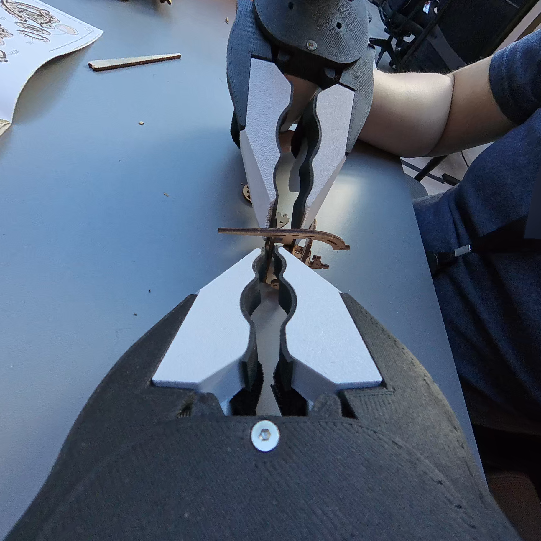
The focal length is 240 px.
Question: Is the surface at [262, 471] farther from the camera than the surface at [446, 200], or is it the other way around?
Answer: The surface at [446, 200].

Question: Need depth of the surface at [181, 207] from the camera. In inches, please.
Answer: 7.1 in.

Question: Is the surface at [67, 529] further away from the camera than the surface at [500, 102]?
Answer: No.

